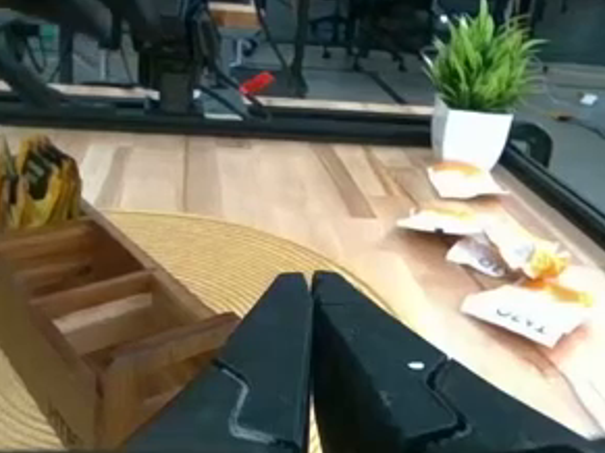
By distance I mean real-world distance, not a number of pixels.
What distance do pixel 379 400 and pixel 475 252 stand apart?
46.8 centimetres

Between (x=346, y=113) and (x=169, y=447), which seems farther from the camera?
(x=346, y=113)

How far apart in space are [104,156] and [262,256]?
0.238 meters

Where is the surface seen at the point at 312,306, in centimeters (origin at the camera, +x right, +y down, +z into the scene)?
(0.1, 1.1, 9.2)

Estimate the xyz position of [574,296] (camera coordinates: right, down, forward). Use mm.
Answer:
(181, 46, 465)

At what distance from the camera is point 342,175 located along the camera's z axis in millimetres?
660

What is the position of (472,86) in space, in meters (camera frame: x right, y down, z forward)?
(0.165, -0.138, 0.667)

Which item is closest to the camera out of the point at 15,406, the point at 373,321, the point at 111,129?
the point at 373,321

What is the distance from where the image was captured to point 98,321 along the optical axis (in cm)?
33.0

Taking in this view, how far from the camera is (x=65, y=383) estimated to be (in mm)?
285

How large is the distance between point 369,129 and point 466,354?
40.3 cm

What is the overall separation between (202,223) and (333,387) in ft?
1.449

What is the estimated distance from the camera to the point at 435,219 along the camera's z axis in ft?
1.837

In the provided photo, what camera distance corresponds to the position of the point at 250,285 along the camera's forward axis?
441 mm

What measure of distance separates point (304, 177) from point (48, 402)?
380 millimetres

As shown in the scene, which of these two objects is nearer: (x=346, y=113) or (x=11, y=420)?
(x=11, y=420)

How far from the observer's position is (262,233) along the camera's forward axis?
518 mm

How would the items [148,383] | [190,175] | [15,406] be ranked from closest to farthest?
1. [148,383]
2. [15,406]
3. [190,175]

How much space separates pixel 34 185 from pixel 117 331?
11.5 centimetres

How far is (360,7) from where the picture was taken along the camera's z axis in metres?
3.990

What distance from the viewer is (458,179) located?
0.655 meters

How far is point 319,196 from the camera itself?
602 mm
